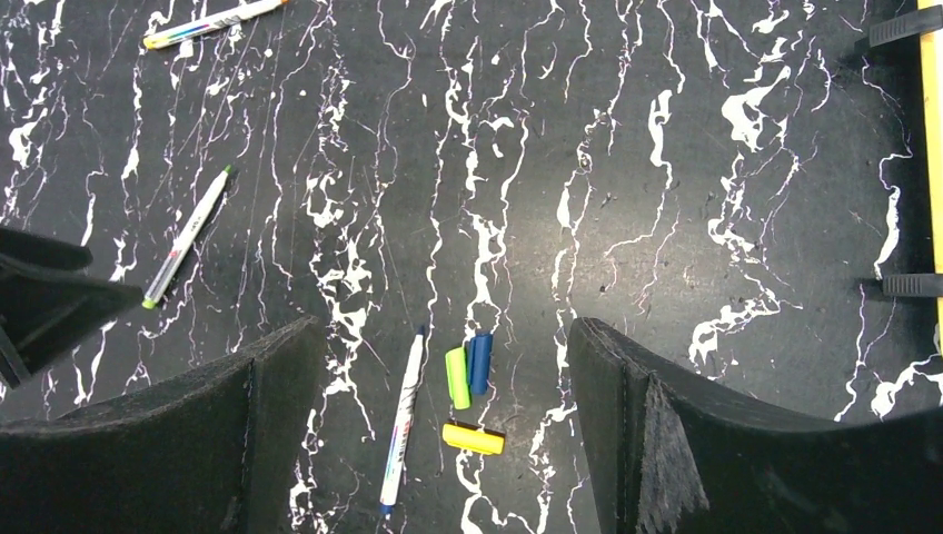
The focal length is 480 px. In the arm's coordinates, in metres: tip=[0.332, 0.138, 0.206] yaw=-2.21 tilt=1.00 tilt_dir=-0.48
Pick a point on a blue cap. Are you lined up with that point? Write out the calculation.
Blue cap: at (479, 345)
Where the gripper would land if lowered vertically: (521, 322)
Error right in the picture ≈ -0.027 m
Error up in the picture ≈ -0.015 m
Picture right, in the arm's axes = (cos(yaw), sin(yaw)) = (cos(-2.21), sin(-2.21)) = (-0.597, -0.803)
Picture up, in the arm's axes = (-sin(yaw), cos(yaw)) = (0.803, -0.597)
Move = error right * picture right + error up * picture up = -0.027 * (-0.597, -0.803) + (-0.015) * (0.803, -0.597) = (0.004, 0.031) m
New position = tip + move = (0.332, 0.138) + (0.004, 0.031) = (0.336, 0.169) m
Distance to move = sqrt(0.004^2 + 0.031^2) = 0.031 m
Lined up (within 0.02 m)? 0.031 >= 0.02, so no
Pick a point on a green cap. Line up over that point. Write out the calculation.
Green cap: at (456, 372)
Where the gripper would land if lowered vertically: (521, 322)
Error right in the picture ≈ -0.044 m
Error up in the picture ≈ -0.034 m
Picture right, in the arm's axes = (cos(yaw), sin(yaw)) = (cos(-2.21), sin(-2.21)) = (-0.597, -0.803)
Picture up, in the arm's axes = (-sin(yaw), cos(yaw)) = (0.803, -0.597)
Move = error right * picture right + error up * picture up = -0.044 * (-0.597, -0.803) + (-0.034) * (0.803, -0.597) = (-0.001, 0.056) m
New position = tip + move = (0.332, 0.138) + (-0.001, 0.056) = (0.331, 0.194) m
Distance to move = sqrt((-0.001)^2 + 0.056^2) = 0.056 m
Lined up before the move (within 0.02 m)? 0.056 >= 0.02, so no
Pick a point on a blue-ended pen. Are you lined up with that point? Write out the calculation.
Blue-ended pen: at (410, 378)
Where the gripper would land if lowered vertically: (521, 322)
Error right in the picture ≈ -0.078 m
Error up in the picture ≈ -0.039 m
Picture right, in the arm's axes = (cos(yaw), sin(yaw)) = (cos(-2.21), sin(-2.21)) = (-0.597, -0.803)
Picture up, in the arm's axes = (-sin(yaw), cos(yaw)) = (0.803, -0.597)
Move = error right * picture right + error up * picture up = -0.078 * (-0.597, -0.803) + (-0.039) * (0.803, -0.597) = (0.015, 0.086) m
New position = tip + move = (0.332, 0.138) + (0.015, 0.086) = (0.347, 0.224) m
Distance to move = sqrt(0.015^2 + 0.086^2) = 0.087 m
Lined up (within 0.02 m)? 0.087 >= 0.02, so no
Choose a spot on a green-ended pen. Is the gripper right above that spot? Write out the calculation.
Green-ended pen: at (185, 239)
Where the gripper would land if lowered vertically: (521, 322)
Error right in the picture ≈ -0.270 m
Error up in the picture ≈ 0.068 m
Picture right, in the arm's axes = (cos(yaw), sin(yaw)) = (cos(-2.21), sin(-2.21)) = (-0.597, -0.803)
Picture up, in the arm's axes = (-sin(yaw), cos(yaw)) = (0.803, -0.597)
Move = error right * picture right + error up * picture up = -0.270 * (-0.597, -0.803) + 0.068 * (0.803, -0.597) = (0.216, 0.176) m
New position = tip + move = (0.332, 0.138) + (0.216, 0.176) = (0.548, 0.314) m
Distance to move = sqrt(0.216^2 + 0.176^2) = 0.279 m
Lined up (within 0.02 m)? 0.279 >= 0.02, so no
